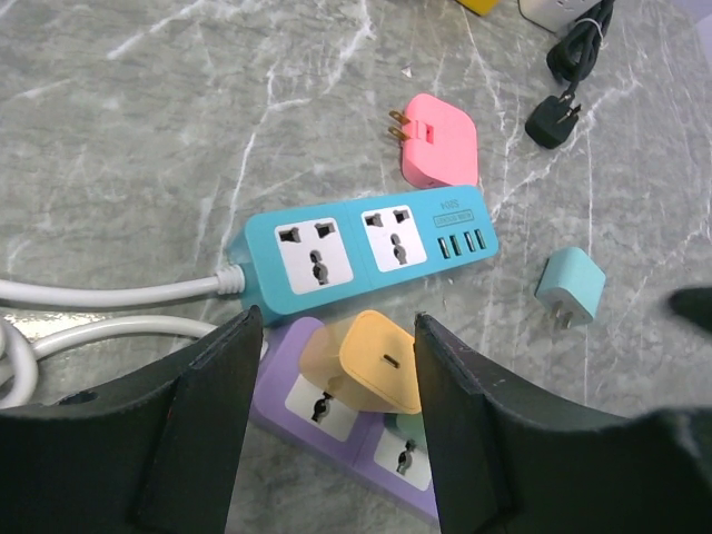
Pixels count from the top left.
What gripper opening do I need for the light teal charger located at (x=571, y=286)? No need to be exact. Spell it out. fifty millimetres
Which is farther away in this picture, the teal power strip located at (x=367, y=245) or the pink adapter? the pink adapter
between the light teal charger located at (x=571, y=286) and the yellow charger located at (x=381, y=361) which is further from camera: the light teal charger
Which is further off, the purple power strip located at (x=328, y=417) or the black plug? the black plug
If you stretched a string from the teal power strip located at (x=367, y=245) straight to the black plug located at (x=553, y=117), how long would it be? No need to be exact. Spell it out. two hundred forty millimetres
